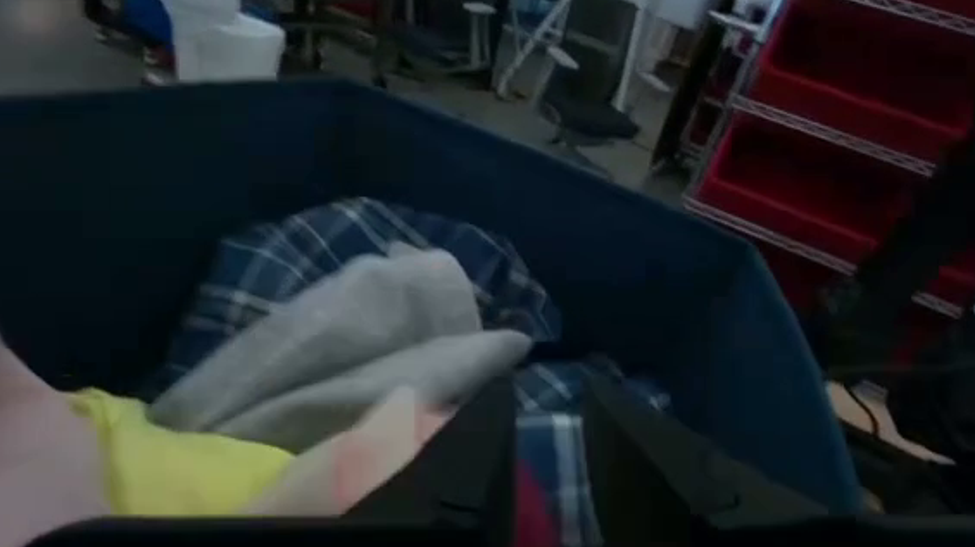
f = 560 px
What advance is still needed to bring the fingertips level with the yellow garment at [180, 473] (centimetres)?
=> around 3.5 centimetres
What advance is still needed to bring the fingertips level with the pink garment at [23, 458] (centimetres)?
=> around 1.7 centimetres
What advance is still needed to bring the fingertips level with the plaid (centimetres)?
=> around 19.0 centimetres
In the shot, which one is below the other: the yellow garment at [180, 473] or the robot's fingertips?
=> the yellow garment at [180, 473]
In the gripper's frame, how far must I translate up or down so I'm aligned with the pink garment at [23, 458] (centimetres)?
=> down: 2.6 centimetres
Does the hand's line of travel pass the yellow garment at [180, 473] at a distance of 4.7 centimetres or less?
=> nope
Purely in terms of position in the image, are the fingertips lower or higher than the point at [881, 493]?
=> higher
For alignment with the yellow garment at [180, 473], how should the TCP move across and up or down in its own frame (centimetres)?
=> left: 10.1 centimetres, then down: 4.3 centimetres
